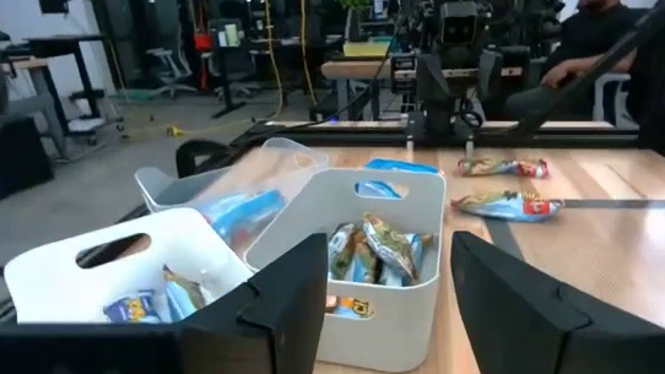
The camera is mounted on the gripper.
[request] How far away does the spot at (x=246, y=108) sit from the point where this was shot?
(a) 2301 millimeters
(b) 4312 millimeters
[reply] (b)
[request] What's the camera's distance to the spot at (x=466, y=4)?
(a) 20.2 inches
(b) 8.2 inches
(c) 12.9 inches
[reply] (a)
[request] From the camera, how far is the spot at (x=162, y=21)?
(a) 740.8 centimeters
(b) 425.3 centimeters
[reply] (b)
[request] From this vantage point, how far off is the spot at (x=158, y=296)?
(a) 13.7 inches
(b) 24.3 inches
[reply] (a)
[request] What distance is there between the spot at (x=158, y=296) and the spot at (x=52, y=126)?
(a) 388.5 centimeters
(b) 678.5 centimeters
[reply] (a)
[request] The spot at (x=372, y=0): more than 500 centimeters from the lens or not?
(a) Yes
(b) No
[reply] (b)
